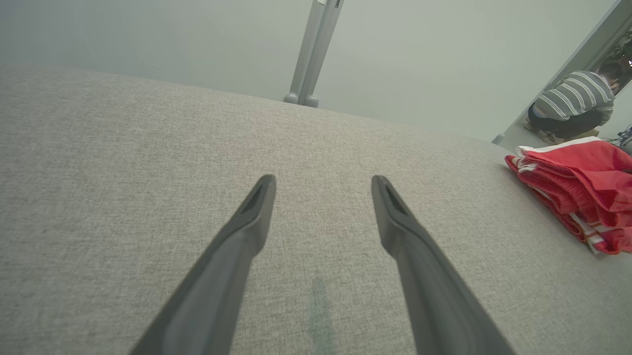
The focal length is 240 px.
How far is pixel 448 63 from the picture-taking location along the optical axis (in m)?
0.721

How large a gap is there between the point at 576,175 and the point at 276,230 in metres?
0.365

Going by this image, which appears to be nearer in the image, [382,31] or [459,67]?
[382,31]

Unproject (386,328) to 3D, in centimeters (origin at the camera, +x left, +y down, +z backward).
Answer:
(-4.0, 8.9, -13.4)

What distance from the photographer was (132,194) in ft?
0.471

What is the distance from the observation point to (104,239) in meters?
0.120

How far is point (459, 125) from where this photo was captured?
934 mm

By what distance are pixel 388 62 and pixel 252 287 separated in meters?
0.691

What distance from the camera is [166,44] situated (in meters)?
0.481

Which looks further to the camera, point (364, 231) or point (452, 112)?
point (452, 112)

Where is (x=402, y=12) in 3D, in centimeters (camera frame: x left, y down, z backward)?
(-21.3, -39.2, -58.2)

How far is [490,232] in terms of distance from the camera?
23.2 centimetres

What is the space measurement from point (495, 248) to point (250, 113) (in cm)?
27.8

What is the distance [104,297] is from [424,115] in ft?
3.015

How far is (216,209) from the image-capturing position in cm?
15.5

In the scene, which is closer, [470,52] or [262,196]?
[262,196]

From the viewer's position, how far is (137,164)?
16.1 centimetres
